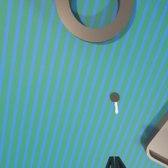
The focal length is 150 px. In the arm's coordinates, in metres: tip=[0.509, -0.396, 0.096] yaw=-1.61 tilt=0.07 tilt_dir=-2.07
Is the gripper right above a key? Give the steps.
Key: pixel (115, 100)
Where the gripper would land: (103, 103)
Offset right in the picture ≈ 0.024 m
Offset up in the picture ≈ 0.007 m
Picture right, in the arm's axes = (cos(yaw), sin(yaw)) = (cos(-1.61), sin(-1.61)) = (-0.039, -0.999)
Picture up, in the arm's axes = (-sin(yaw), cos(yaw)) = (0.999, -0.039)
Move = offset right * picture right + offset up * picture up = 0.024 * (-0.039, -0.999) + 0.007 * (0.999, -0.039) = (0.006, -0.024) m
Target = tip + move = (0.509, -0.396) + (0.006, -0.024) = (0.515, -0.420) m
Length of the move = sqrt(0.006^2 + (-0.024)^2) = 0.025 m
Lined up (within 0.02 m)? 0.025 >= 0.02, so no
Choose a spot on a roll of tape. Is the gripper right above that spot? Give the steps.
Roll of tape: pixel (94, 33)
Where the gripper would land: (103, 103)
Offset right in the picture ≈ -0.015 m
Offset up in the picture ≈ 0.126 m
Picture right, in the arm's axes = (cos(yaw), sin(yaw)) = (cos(-1.61), sin(-1.61)) = (-0.039, -0.999)
Picture up, in the arm's axes = (-sin(yaw), cos(yaw)) = (0.999, -0.039)
Move = offset right * picture right + offset up * picture up = -0.015 * (-0.039, -0.999) + 0.126 * (0.999, -0.039) = (0.126, 0.010) m
Target = tip + move = (0.509, -0.396) + (0.126, 0.010) = (0.635, -0.386) m
Length of the move = sqrt(0.126^2 + 0.010^2) = 0.126 m
Lined up (within 0.02 m)? 0.126 >= 0.02, so no
